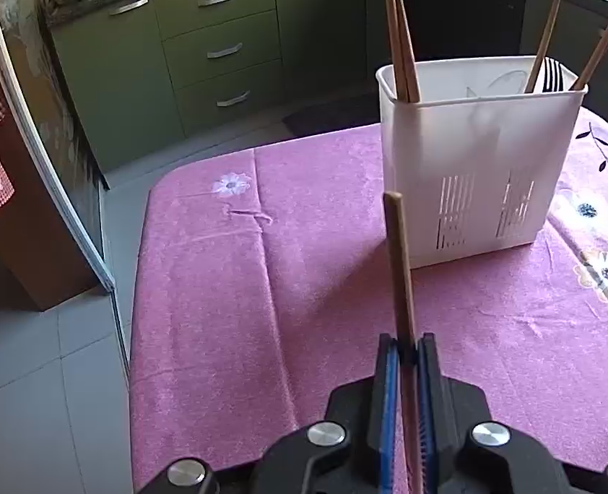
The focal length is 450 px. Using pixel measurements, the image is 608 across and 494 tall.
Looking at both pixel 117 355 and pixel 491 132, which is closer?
pixel 491 132

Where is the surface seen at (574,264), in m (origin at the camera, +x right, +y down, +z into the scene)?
(0.235, 0.017, 0.338)

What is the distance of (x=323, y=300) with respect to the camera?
0.357 meters

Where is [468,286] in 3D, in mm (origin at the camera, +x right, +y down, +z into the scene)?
(133, 33, 343)

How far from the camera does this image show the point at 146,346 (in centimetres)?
35.0

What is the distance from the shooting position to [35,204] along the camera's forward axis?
3.622 ft

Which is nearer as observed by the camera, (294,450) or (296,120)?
(294,450)

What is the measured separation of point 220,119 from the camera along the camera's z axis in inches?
73.19

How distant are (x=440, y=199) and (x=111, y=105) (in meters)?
1.646

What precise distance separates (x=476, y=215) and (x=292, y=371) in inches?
7.24

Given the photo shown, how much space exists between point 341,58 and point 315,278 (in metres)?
1.737

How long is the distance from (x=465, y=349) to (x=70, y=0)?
68.63 inches

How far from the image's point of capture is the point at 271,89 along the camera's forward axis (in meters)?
1.855

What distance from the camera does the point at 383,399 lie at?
3.82 inches

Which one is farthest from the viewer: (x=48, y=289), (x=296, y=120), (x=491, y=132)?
(x=296, y=120)

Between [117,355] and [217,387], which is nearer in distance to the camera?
[217,387]

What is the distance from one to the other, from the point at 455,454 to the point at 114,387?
1.272m

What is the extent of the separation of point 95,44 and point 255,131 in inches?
32.26

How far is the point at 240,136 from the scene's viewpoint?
192.2cm

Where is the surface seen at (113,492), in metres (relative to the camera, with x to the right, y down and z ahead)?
(-0.518, 0.605, 0.934)

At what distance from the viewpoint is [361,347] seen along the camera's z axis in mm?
320

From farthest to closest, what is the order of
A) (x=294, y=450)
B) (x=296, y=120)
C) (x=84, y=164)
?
(x=296, y=120) > (x=84, y=164) > (x=294, y=450)

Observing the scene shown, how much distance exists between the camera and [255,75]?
1.775 m
